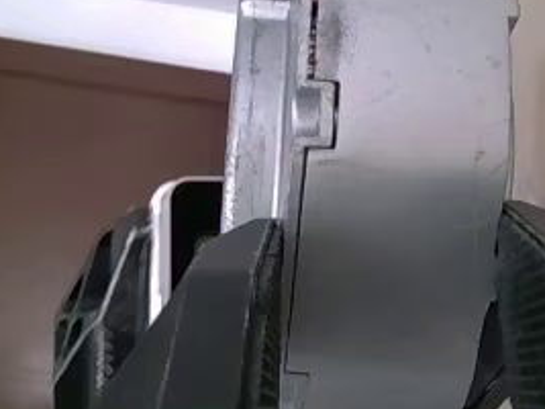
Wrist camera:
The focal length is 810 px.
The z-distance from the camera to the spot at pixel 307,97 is 0.10 metres.
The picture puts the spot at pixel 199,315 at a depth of 0.07 metres.
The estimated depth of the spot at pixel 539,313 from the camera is 0.08 metres.
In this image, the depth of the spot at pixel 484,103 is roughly 0.10 metres.
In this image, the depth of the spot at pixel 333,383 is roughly 0.10 metres.
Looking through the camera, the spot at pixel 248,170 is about 0.11 metres away.
